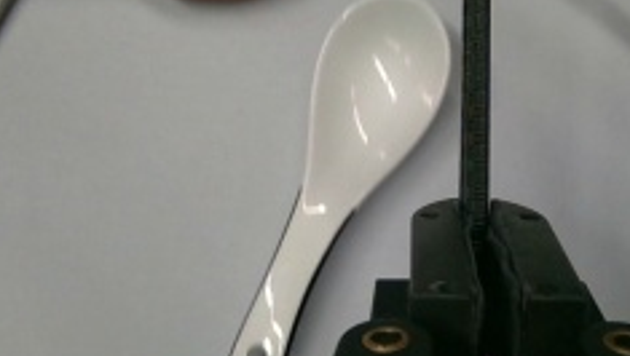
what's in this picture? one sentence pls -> A glossy white spoon lies on a pale grey surface beside a black gripper.
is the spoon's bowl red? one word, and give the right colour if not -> White
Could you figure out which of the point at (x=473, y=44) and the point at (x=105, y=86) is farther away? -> The point at (x=105, y=86)
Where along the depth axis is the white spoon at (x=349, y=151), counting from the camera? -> Around 6.9 in
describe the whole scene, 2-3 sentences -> A shiny white spoon with dark edging along its handle rests on a plain light grey surface, with its bowl toward the top of the frame. A black gripper with brass-coloured rings comes in from the lower right, next to the spoon. Part of a reddish-brown object is just visible at the top edge.
